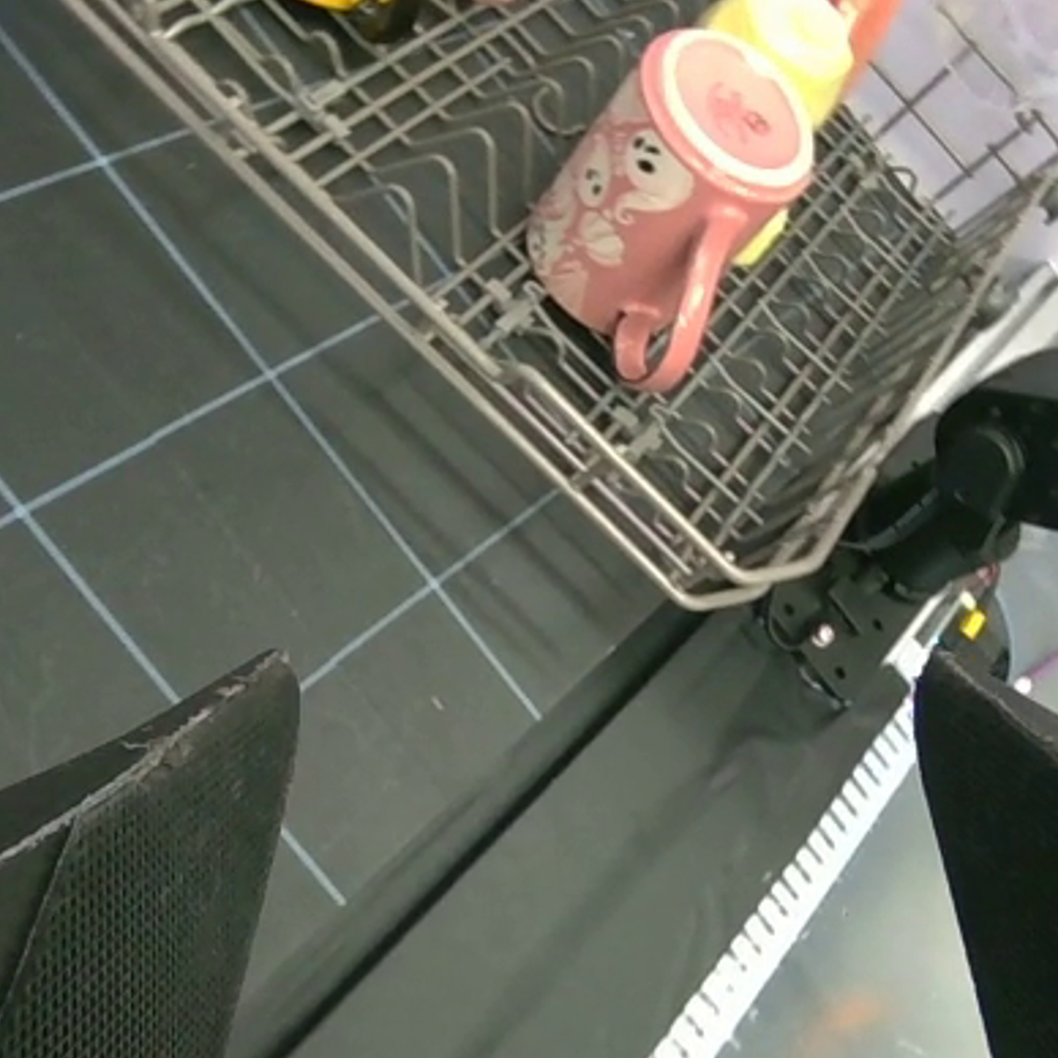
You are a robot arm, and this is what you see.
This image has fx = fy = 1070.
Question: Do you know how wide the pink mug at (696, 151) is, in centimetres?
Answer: Around 8.5 cm, I'd say.

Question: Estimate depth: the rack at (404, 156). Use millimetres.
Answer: Around 502 mm.

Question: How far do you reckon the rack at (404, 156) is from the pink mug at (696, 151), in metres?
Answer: Around 0.159 m, point to point.

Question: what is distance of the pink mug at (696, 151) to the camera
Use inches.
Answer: Its depth is about 16.5 in.

